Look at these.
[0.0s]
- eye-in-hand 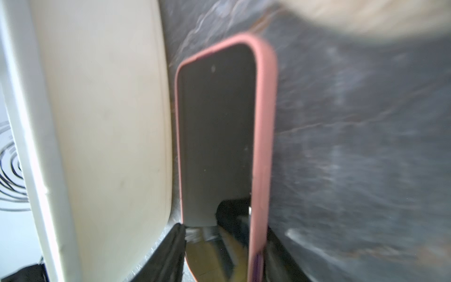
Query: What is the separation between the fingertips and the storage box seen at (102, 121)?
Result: 8.6 cm.
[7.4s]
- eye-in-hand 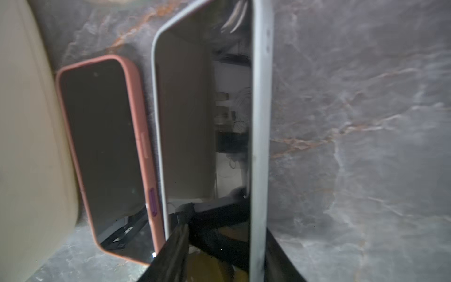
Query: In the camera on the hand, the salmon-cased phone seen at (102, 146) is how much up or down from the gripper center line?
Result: 2.9 cm up.
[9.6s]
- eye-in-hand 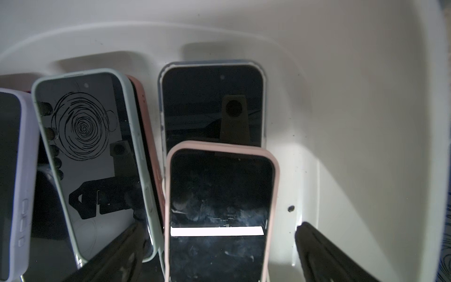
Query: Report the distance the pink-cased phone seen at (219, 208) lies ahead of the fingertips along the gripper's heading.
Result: 1.5 cm.
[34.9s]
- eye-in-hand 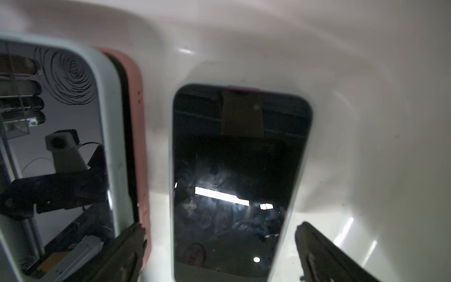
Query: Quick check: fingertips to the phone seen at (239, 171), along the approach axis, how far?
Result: 1.7 cm.
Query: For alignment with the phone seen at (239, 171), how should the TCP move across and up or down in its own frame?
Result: 1.0 cm to the right / 2.9 cm up.
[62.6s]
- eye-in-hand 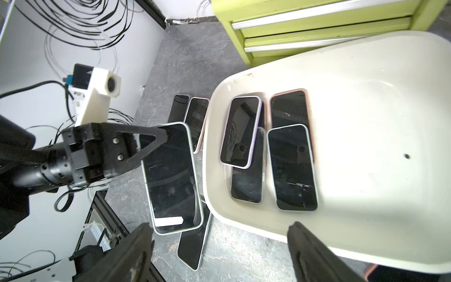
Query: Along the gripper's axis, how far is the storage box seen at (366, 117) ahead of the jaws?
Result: 19.9 cm.
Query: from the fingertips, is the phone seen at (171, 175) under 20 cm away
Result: Yes.
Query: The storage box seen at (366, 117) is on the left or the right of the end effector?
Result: Right.
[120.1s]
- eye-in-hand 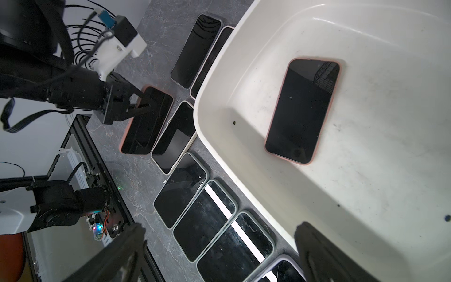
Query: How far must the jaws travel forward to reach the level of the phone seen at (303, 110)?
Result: 17.5 cm.
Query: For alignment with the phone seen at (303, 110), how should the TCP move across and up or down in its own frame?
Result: 12.4 cm to the right / 1.9 cm up.
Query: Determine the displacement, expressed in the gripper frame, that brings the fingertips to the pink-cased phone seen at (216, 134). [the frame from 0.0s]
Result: 0.3 cm to the left / 5.0 cm up / 2.0 cm forward.
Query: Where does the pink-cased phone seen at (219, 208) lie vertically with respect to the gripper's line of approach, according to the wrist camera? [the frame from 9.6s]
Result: 0.1 cm up.
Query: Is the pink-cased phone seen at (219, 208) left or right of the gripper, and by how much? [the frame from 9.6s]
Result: 0.2 cm to the left.
